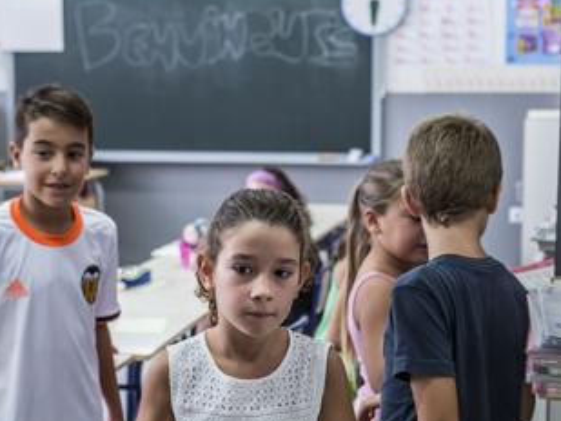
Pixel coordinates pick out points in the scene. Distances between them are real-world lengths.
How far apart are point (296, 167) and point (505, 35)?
147 centimetres

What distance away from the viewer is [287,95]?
7.27 metres

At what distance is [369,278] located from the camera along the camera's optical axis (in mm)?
2358

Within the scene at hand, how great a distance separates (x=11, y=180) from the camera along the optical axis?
6865 millimetres

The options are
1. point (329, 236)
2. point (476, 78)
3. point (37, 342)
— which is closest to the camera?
point (37, 342)

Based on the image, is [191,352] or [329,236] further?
[329,236]

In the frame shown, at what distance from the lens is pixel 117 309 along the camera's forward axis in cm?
258

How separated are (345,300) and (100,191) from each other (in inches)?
186

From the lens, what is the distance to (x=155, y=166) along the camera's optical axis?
757 centimetres

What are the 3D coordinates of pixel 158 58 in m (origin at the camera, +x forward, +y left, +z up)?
(7.40, 0.76, 0.94)

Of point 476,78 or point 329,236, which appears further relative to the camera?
point 476,78

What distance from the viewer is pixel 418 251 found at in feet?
8.06

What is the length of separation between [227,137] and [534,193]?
2.53 meters

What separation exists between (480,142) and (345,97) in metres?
5.35

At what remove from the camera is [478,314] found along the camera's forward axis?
182cm

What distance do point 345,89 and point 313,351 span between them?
18.0ft

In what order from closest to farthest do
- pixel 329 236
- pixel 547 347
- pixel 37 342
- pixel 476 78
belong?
pixel 547 347 → pixel 37 342 → pixel 329 236 → pixel 476 78

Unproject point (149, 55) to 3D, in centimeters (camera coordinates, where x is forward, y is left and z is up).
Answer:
(740, 82, 97)

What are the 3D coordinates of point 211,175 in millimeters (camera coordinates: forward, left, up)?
(7489, 436, 223)

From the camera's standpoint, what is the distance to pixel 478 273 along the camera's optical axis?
6.03 feet

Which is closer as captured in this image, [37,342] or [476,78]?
[37,342]

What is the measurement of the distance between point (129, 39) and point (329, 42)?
126cm

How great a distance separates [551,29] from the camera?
277 inches
